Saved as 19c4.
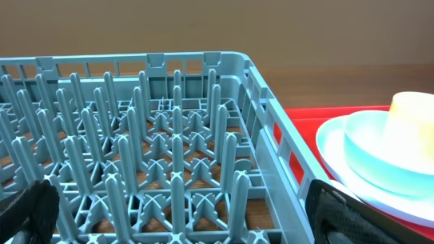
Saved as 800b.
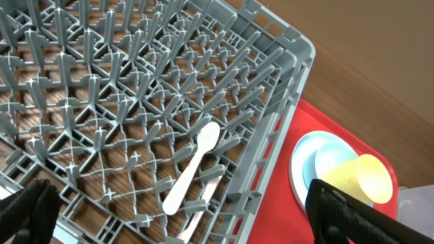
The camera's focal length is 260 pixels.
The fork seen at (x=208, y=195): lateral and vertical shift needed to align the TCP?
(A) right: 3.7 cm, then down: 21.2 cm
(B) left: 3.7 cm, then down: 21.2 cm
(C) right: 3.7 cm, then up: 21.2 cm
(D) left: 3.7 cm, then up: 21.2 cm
(A)
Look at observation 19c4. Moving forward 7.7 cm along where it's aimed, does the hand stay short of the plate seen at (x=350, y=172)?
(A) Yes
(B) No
(A)
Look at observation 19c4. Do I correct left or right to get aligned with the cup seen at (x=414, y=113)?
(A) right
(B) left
(A)
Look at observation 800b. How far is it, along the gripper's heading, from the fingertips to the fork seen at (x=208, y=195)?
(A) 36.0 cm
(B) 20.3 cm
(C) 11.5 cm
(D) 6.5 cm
(B)
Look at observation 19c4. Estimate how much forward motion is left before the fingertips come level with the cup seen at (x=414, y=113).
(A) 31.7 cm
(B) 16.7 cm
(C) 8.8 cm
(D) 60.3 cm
(B)
